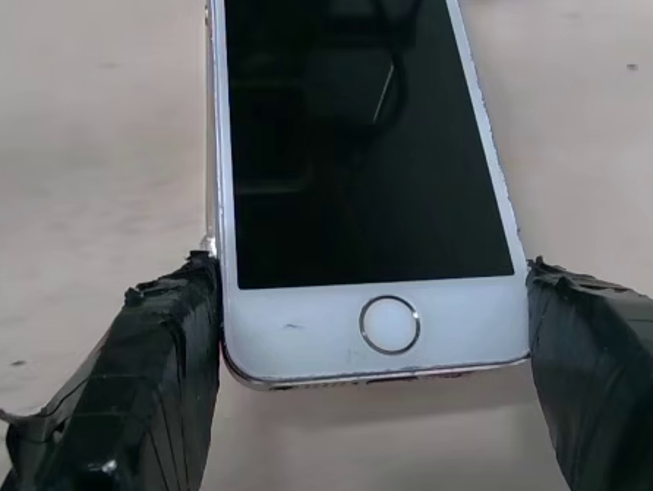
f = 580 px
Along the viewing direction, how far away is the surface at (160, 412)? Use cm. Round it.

6cm.

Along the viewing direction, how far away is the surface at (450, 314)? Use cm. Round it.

10cm.

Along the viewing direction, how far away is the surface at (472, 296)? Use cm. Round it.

10cm.

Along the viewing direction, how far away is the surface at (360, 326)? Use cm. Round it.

10cm.

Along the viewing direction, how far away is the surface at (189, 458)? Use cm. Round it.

7cm.

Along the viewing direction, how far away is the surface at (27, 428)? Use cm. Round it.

6cm.

